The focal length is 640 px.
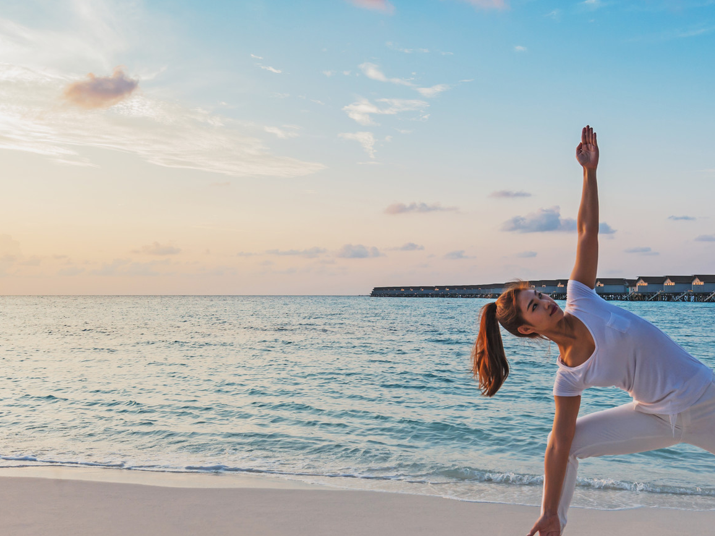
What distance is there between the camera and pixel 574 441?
13.4ft

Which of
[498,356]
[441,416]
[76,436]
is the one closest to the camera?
[498,356]

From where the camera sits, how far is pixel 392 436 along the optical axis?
1010cm

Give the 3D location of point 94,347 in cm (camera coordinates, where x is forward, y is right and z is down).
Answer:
(2786, -1159, 352)

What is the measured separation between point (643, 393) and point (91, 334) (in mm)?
38176

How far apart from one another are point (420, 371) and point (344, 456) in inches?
418

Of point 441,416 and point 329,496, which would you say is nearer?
point 329,496

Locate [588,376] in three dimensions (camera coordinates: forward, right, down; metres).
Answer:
(3.70, 1.31, 0.62)

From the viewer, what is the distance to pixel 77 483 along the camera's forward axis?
6.68 metres

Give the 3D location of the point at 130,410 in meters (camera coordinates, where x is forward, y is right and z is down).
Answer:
(12.09, -4.33, 2.72)

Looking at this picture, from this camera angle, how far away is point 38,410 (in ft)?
39.5

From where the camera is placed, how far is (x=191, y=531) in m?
5.06

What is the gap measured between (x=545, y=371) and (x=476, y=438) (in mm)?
9813

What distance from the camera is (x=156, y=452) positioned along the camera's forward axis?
8866 millimetres

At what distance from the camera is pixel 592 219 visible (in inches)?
153

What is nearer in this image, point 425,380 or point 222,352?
point 425,380

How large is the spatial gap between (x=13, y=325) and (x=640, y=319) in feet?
174

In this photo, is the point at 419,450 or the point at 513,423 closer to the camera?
the point at 419,450

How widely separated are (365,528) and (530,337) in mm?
2458

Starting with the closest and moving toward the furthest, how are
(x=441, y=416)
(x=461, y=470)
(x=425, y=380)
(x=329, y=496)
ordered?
(x=329, y=496)
(x=461, y=470)
(x=441, y=416)
(x=425, y=380)

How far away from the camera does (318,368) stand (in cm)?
1968

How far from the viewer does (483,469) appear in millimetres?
7874

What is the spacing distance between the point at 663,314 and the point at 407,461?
71.5 meters
